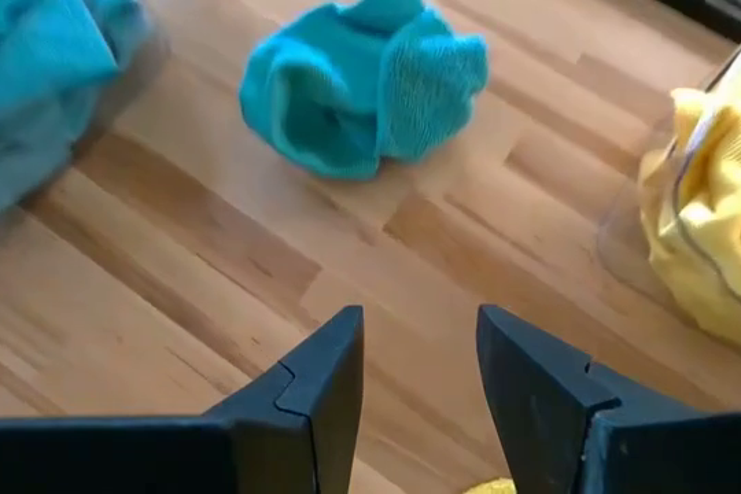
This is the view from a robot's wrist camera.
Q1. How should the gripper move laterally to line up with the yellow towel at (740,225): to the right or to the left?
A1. right

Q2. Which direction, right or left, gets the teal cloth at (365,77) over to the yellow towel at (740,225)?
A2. right

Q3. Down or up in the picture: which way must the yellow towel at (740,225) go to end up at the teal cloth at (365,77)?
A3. up

